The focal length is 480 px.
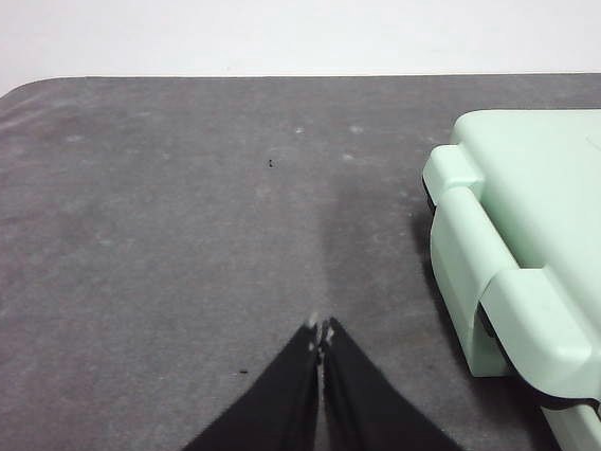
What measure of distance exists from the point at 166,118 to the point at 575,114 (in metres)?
0.420

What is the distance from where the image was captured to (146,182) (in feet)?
1.415

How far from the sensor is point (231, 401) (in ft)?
0.803

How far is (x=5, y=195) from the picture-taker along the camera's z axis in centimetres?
41.6

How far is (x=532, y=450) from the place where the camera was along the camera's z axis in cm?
21.8

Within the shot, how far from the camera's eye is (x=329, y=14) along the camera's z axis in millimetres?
650

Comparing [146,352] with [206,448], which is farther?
[146,352]

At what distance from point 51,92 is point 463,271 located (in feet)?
1.984

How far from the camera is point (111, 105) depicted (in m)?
0.598

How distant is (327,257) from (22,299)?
19.5cm

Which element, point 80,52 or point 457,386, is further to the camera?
point 80,52

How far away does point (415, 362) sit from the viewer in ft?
0.859

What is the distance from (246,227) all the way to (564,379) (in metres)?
0.250

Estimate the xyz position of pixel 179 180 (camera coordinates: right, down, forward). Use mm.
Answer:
(-108, -40, 435)

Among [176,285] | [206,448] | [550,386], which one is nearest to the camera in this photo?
[206,448]

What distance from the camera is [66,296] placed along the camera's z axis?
0.311 metres

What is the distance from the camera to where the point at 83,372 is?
0.262m

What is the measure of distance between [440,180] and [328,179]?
0.536ft

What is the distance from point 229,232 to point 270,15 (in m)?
0.403

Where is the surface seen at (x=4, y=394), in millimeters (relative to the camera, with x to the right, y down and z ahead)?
(-149, 85, 252)

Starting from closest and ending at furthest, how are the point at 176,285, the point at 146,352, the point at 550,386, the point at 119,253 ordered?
the point at 550,386, the point at 146,352, the point at 176,285, the point at 119,253

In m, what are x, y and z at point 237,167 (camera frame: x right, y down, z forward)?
(-0.059, -0.055, 0.456)

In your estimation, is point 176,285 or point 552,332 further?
point 176,285
